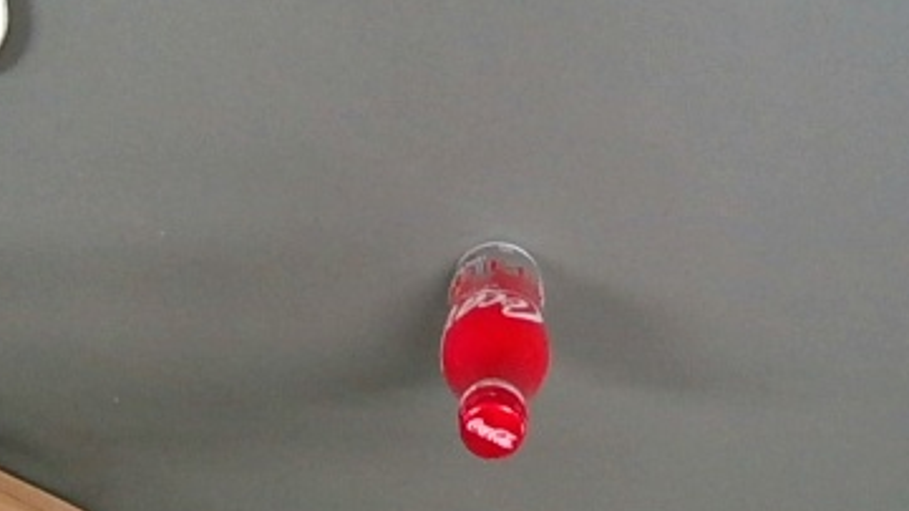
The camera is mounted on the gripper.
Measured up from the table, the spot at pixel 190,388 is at 0.0 cm.
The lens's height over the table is 53.3 cm.
